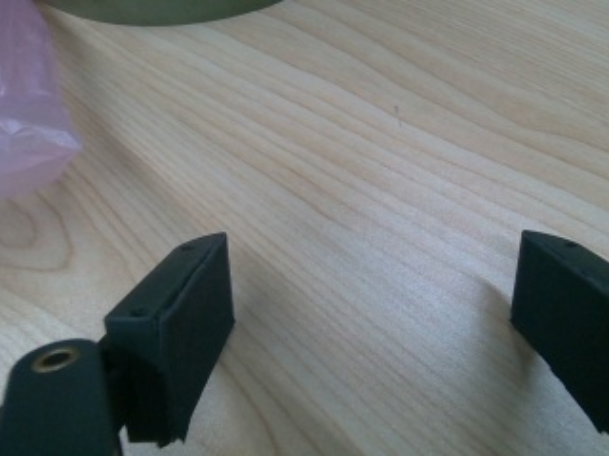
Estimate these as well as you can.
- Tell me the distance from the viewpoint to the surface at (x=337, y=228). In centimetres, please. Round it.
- 12 cm
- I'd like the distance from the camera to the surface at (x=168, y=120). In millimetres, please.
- 143 mm
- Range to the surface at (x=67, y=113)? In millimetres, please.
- 147 mm
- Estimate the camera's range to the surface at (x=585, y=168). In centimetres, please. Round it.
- 12 cm
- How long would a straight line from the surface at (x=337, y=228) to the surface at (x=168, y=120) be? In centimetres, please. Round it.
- 7 cm
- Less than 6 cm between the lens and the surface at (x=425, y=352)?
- No
